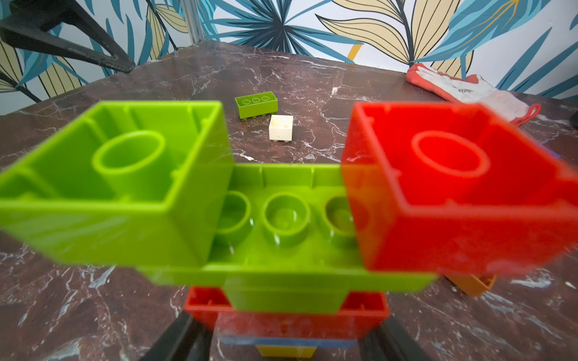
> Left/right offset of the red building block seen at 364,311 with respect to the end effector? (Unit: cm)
Right: 2.7 centimetres
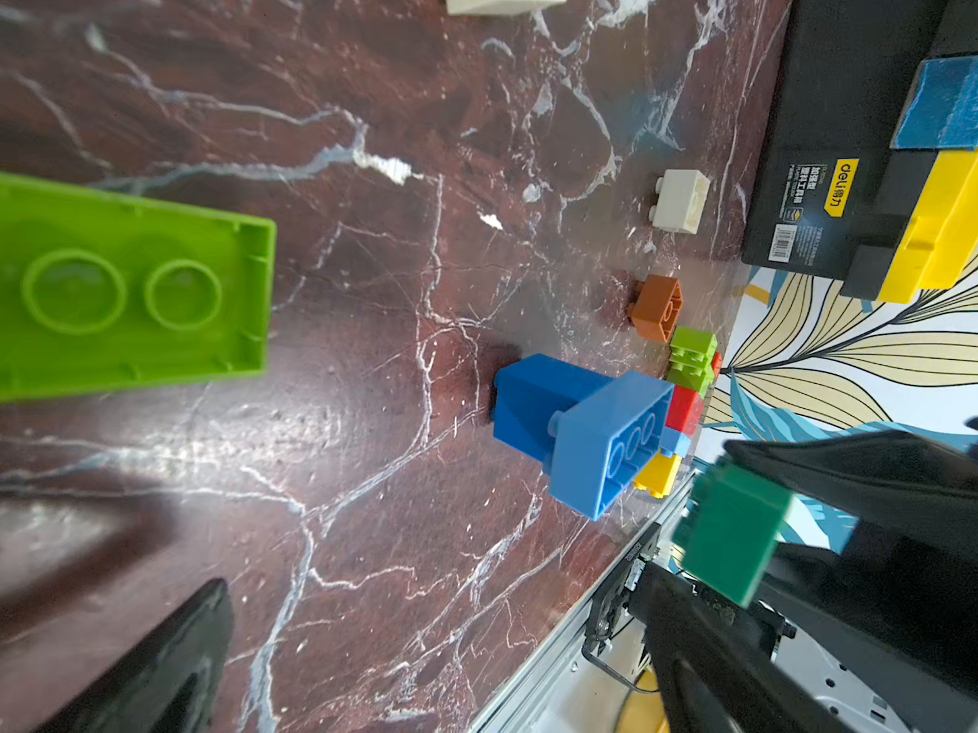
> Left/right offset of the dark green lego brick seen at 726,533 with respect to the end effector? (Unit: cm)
Right: 8.8 centimetres
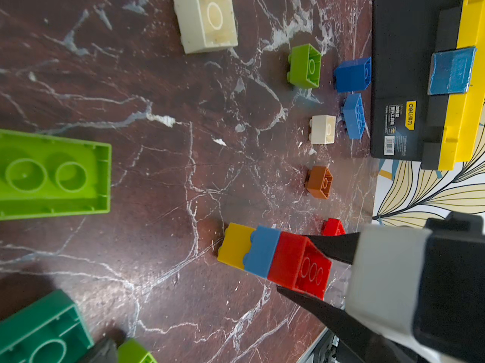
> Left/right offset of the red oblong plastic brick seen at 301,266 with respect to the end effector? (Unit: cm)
Right: 3.8 centimetres
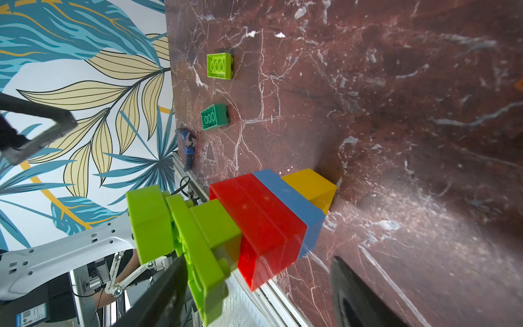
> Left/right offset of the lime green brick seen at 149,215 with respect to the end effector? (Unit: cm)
Left: 6.3 centimetres
